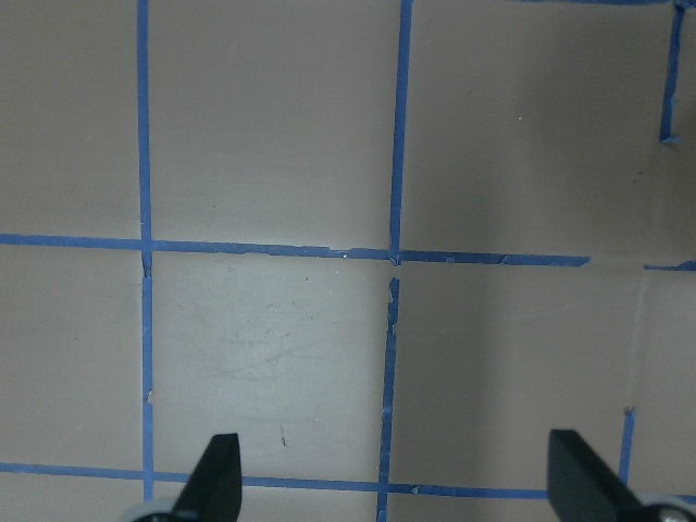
Would the surface at [265, 463] be more than 400 mm from the camera in this shot? Yes
In this image, is the surface at [618, 250] over 400 mm away from the camera? Yes
depth of the surface at [320, 362]
Measure in mm. Roughly is fine. 496
the depth at the surface at [265, 475] in mm? Roughly is fine. 513
i need the depth for the surface at [287, 42]
Measure in mm. Roughly is fine. 457
More than 200 mm between the camera and the surface at [201, 420]? Yes
